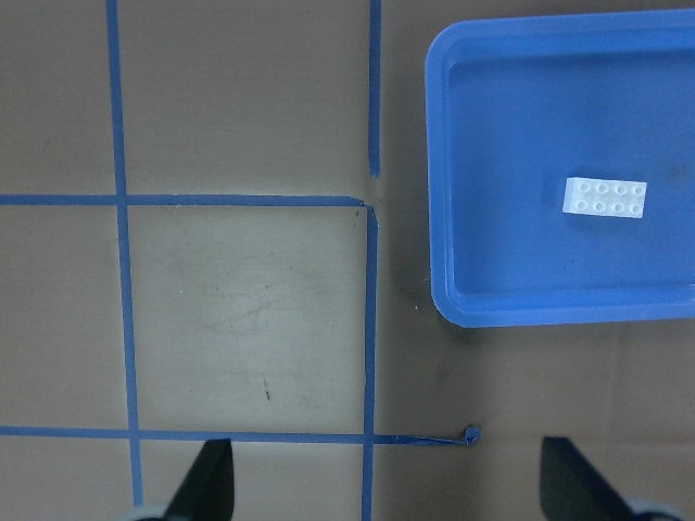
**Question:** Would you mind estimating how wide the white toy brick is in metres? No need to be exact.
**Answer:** About 0.03 meters.

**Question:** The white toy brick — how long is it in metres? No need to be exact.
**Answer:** Roughly 0.07 meters at its longest.

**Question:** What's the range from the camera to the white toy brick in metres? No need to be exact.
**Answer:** 0.45 meters or so.

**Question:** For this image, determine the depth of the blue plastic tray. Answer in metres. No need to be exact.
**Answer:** Roughly 0.46 meters from the viewpoint.

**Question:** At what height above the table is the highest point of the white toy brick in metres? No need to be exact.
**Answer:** Its top is 0.02 meters up.

